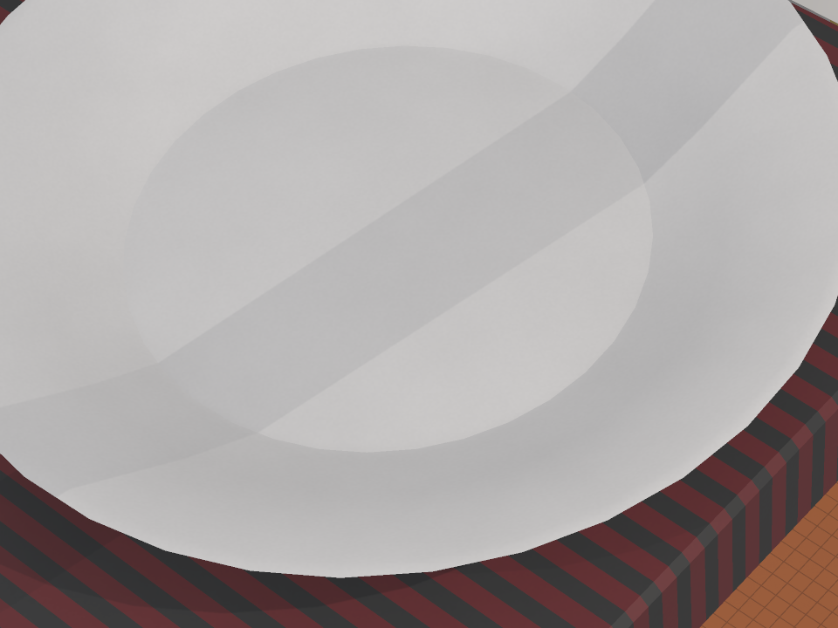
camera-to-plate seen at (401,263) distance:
63 cm
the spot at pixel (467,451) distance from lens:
60 cm
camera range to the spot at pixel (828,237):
61 cm
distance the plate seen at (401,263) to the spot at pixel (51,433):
9 cm
